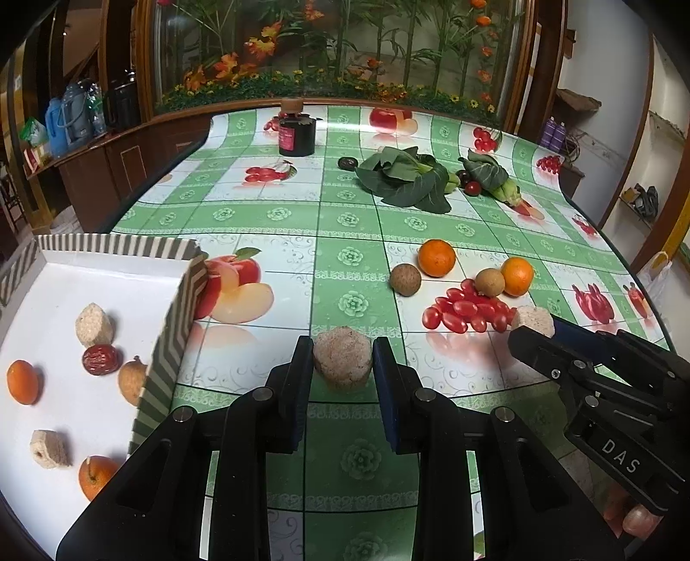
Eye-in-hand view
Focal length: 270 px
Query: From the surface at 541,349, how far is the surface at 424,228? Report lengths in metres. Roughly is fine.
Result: 0.17 metres
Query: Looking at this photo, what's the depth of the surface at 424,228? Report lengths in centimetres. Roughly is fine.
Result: 25 centimetres
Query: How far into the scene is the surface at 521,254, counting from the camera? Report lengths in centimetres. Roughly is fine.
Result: 24 centimetres
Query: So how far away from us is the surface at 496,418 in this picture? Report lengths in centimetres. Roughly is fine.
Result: 6 centimetres
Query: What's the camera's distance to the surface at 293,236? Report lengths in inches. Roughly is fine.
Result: 9 inches
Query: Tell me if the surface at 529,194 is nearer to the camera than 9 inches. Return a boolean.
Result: false
